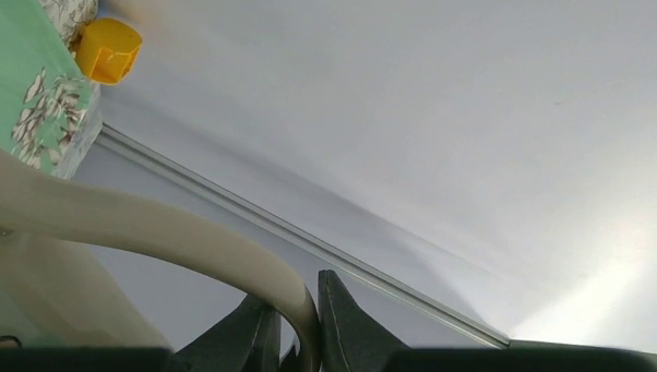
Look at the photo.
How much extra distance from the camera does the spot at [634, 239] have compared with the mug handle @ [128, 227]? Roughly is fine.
About 32 centimetres further away.
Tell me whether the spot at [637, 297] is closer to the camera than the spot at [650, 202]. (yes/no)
no
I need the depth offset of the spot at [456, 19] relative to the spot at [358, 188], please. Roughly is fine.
Looks like -28 centimetres.
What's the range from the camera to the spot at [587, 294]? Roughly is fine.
I'd say 57 centimetres.
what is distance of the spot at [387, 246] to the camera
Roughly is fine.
About 72 centimetres.
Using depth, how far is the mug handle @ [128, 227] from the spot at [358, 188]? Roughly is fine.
Best guess: 46 centimetres.
